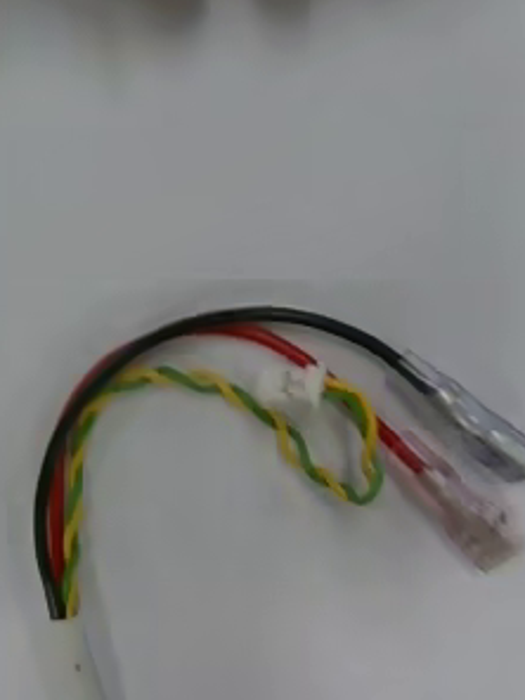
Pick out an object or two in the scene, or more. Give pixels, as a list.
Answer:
- cable (135, 377)

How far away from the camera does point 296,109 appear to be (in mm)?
119

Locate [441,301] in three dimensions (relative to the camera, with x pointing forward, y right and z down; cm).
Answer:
(12.1, 2.3, -0.6)

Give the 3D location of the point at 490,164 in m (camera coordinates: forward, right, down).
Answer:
(0.118, 0.028, -0.023)

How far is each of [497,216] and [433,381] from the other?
22 millimetres

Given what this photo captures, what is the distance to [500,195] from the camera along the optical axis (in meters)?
0.12

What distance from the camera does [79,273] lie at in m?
0.12

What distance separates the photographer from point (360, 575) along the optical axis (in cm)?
12.9

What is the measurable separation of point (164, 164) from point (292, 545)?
0.05 meters

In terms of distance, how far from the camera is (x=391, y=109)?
0.386 feet

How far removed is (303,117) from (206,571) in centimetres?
6.3

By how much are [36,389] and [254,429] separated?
0.03m

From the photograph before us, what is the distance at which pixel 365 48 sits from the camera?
11.7cm

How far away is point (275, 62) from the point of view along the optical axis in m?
0.12

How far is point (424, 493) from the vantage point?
12.6 cm
